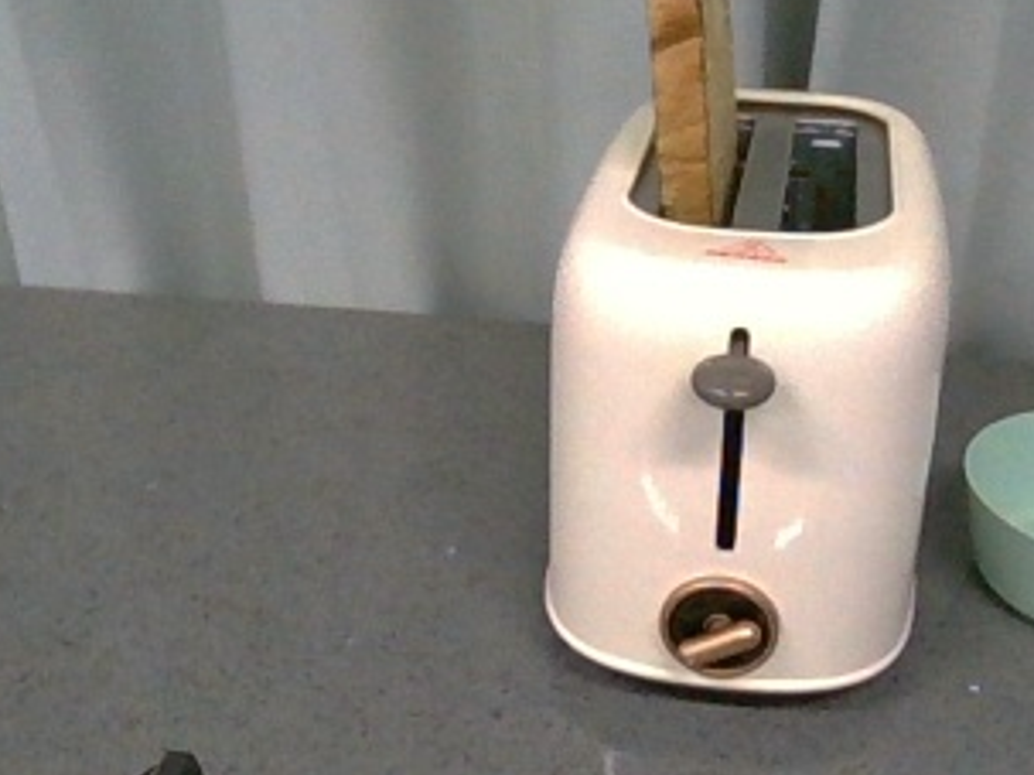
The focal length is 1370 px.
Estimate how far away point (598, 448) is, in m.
0.44
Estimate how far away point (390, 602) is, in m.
0.54
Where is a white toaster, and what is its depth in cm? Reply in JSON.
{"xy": [749, 367], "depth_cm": 38.9}
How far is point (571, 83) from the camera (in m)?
0.69
